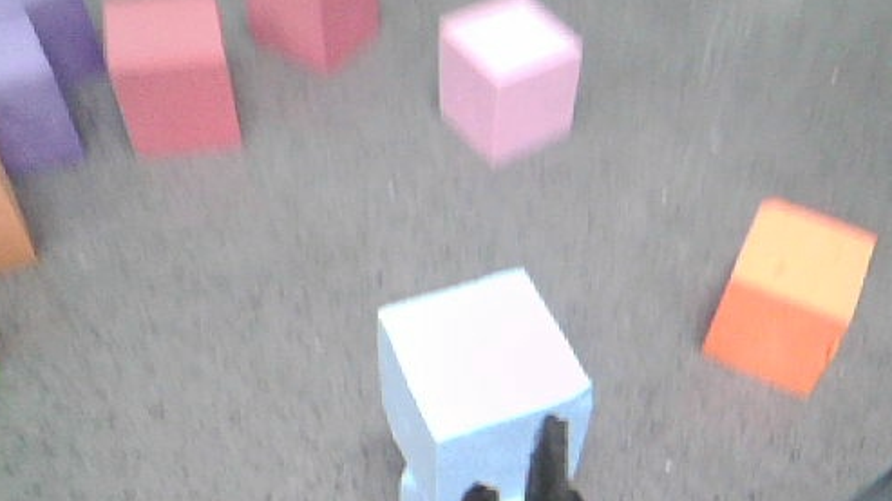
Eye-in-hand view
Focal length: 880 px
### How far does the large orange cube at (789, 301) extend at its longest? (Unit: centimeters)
About 8.8 cm.

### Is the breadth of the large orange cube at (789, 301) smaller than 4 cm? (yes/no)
No

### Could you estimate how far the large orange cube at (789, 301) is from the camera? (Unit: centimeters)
It's 41.7 cm away.

